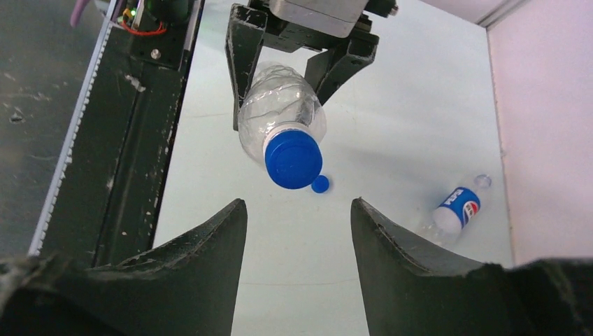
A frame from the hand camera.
Query: The bottle seen at (x=280, y=118) is the goal: which vertical direction on screen gets the blue-red-white Pepsi label seen at (x=462, y=201) there?
Result: up
Query: Moving the blue-red-white Pepsi label seen at (x=462, y=201) horizontally to reach the blue cap seen at (x=293, y=153): right or left?
Result: left
Query: Seen from the camera, does the bottle seen at (x=280, y=118) have to move closer or farther to get over to the blue-red-white Pepsi label seen at (x=462, y=201)?
Result: farther
Query: Which way, closer to the camera or farther from it, must the blue-red-white Pepsi label seen at (x=462, y=201) be carried to arrive at the blue cap seen at (x=293, y=153)?
Result: closer
Query: Assess: is the blue cap seen at (x=293, y=153) narrow enough for a finger spread of 5 cm?
Result: yes
